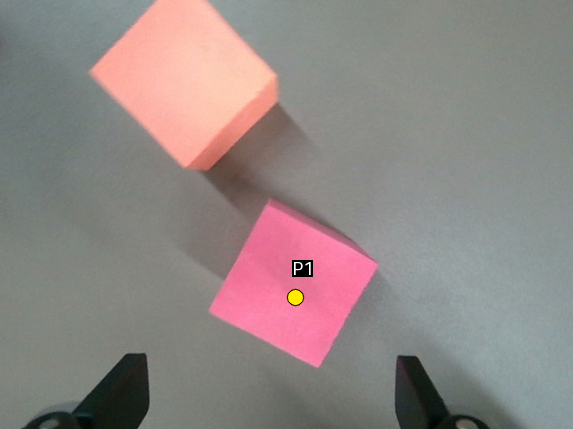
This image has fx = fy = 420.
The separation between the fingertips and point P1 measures 2 inches.
